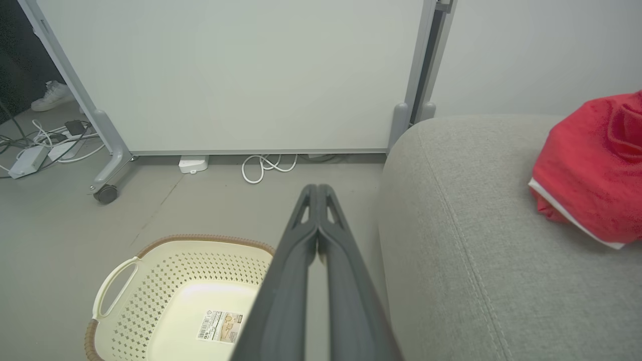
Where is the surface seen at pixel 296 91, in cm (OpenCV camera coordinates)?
(-6.2, -25.1, 69.8)

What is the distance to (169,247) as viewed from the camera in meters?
0.49

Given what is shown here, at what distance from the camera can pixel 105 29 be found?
1.978 feet

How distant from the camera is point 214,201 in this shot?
77.2cm

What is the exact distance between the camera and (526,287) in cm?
19.5

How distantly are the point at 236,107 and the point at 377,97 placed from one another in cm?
41.8

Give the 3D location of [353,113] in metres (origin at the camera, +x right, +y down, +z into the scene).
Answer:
(0.107, -0.198, 0.735)

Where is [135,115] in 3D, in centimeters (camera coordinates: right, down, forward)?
(-58.6, -20.5, 77.0)

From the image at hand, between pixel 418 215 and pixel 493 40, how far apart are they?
559 mm

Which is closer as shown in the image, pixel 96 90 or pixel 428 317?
pixel 428 317

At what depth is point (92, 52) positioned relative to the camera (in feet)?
2.10

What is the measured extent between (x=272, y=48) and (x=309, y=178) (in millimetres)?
404

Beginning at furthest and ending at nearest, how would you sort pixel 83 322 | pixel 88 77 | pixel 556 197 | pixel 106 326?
pixel 88 77 > pixel 83 322 > pixel 106 326 > pixel 556 197

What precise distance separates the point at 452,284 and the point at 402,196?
15.8 cm

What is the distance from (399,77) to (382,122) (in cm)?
13.9

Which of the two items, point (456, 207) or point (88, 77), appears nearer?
point (456, 207)

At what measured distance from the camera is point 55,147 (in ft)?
3.37

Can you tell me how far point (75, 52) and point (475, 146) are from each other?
3.259 feet

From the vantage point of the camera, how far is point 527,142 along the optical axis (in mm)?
329

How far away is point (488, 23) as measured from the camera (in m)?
0.56

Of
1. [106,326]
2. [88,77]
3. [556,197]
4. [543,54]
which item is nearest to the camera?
[556,197]

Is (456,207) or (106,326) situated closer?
(456,207)

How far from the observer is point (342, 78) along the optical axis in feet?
2.19
